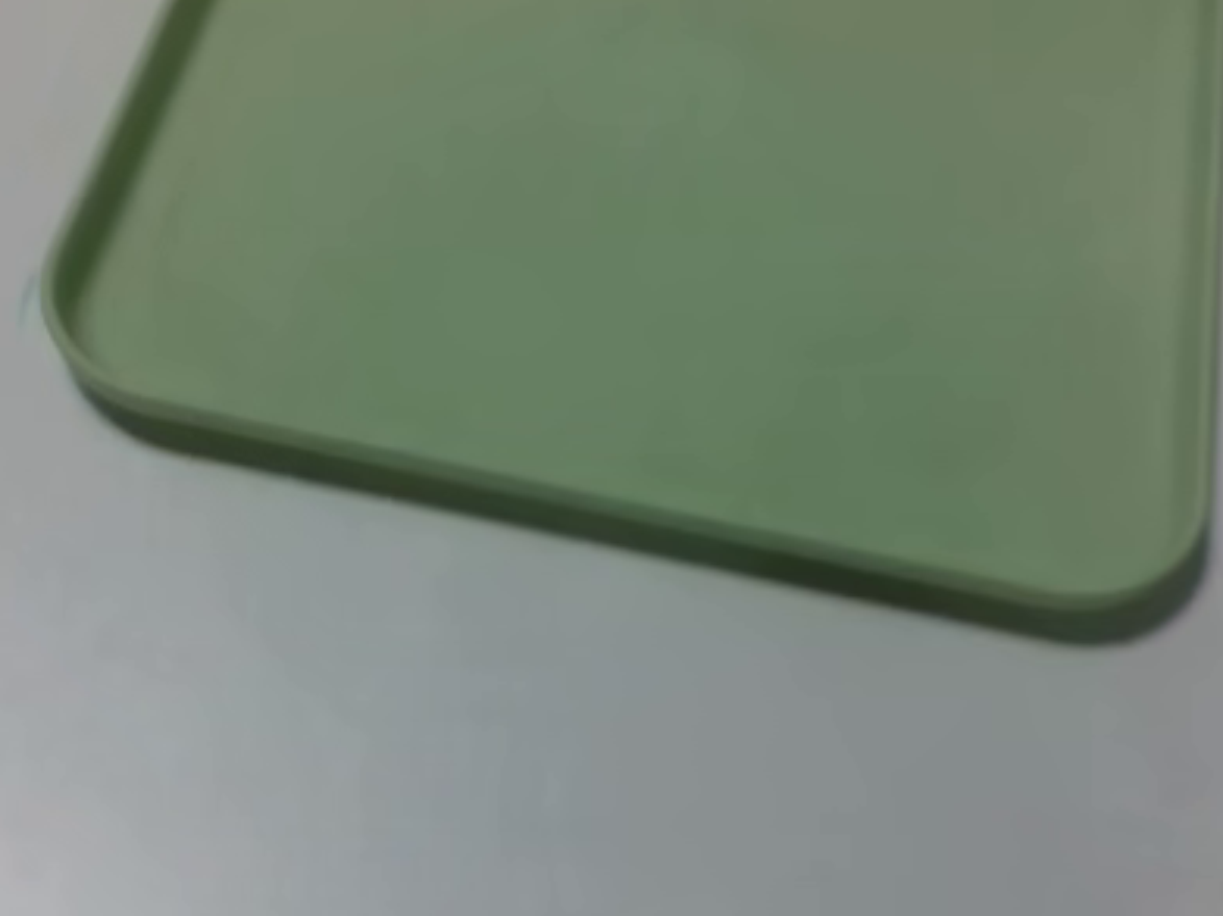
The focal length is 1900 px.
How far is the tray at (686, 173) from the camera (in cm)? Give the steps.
Physical span ≈ 26.3 cm
Opposite edges: (93, 172), (1218, 216)
Apparent span = sqrt((1218 - 93)^2 + (216 - 172)^2) = 1126 px
Distance from the camera = focal length * physical span / apparent span = 1900 * 26.3 / 1126 = 44.4 cm
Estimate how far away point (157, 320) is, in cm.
42.8
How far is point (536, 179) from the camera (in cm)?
45.4
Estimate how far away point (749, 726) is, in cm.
38.5
